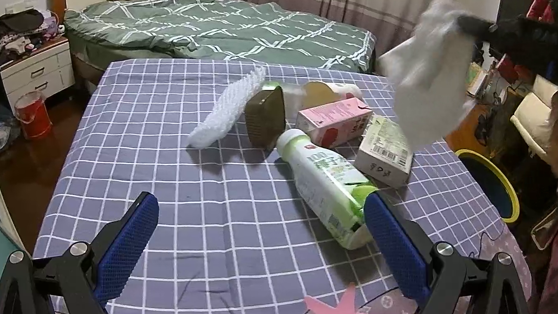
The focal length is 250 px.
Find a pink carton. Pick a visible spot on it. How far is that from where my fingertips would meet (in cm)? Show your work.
Where the fingertips would meet: at (257, 192), depth ≈ 13.1 cm
Pink carton: at (333, 121), depth ≈ 30.1 cm
Ahead = object depth - fingertip depth = 30.1 - 13.1 = 17.0 cm
Right of the fingertips ≈ 9.2 cm
Down from the fingertips ≈ -4.0 cm
Distance = sqrt(ahead^2 + right^2 + down^2) = sqrt(17.0^2 + 9.2^2 + (-4.0)^2) = 19.7 cm
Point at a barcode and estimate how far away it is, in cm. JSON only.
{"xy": [384, 153], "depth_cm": 29.1}
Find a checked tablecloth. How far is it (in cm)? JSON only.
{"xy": [161, 142], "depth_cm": 30.2}
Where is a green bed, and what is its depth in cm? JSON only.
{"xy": [218, 31], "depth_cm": 130.7}
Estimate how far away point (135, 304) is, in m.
0.142
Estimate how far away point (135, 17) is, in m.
1.526
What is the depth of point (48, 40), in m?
1.262
